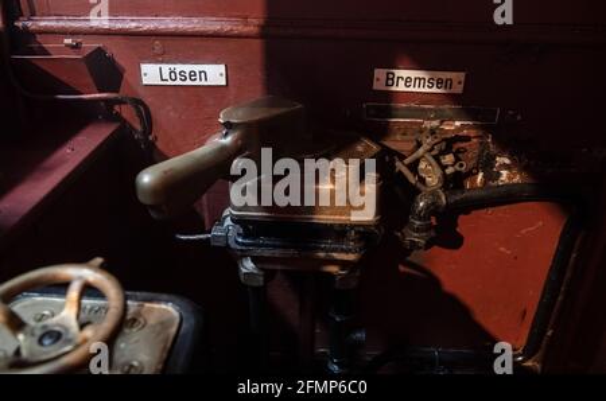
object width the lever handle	4.6 centimeters
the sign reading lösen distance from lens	95.9 centimeters
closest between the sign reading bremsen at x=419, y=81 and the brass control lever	the brass control lever
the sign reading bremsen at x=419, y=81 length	12.4 centimeters
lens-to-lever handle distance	68.0 centimeters
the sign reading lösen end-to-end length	12.1 centimeters
